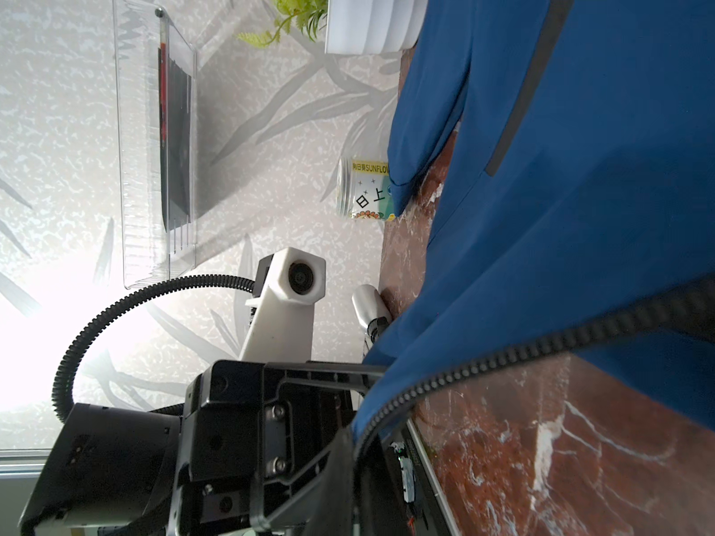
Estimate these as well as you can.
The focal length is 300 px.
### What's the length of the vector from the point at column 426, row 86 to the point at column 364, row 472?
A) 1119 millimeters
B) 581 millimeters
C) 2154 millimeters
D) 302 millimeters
D)

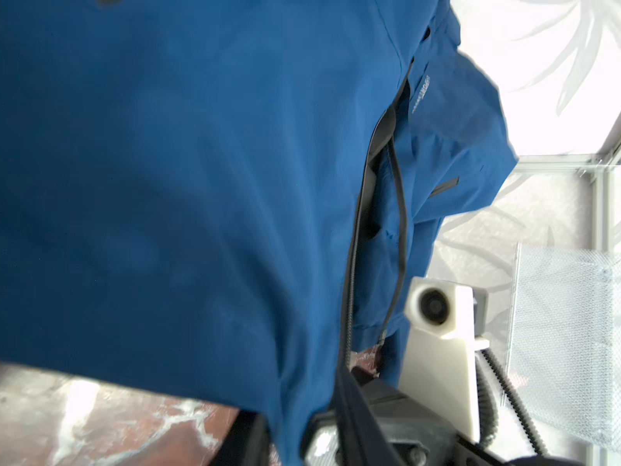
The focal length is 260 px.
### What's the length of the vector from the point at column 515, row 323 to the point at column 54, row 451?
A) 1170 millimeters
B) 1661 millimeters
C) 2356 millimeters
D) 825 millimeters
D)

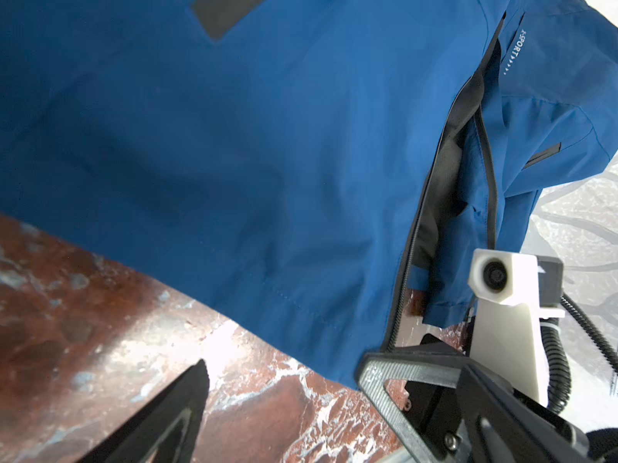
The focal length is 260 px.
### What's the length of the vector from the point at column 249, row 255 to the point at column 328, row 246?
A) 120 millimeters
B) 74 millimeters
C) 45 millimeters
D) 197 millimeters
C)

